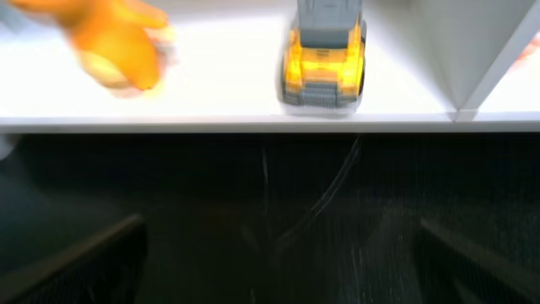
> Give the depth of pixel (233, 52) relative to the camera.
29.9 cm
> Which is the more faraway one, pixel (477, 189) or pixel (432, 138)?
pixel (432, 138)
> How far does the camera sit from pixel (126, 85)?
25.2 cm
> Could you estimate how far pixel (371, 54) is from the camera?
27.4 cm
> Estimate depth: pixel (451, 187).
28.3 cm
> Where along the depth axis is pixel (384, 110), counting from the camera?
23.0 cm
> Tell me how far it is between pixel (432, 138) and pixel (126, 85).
33.8 cm
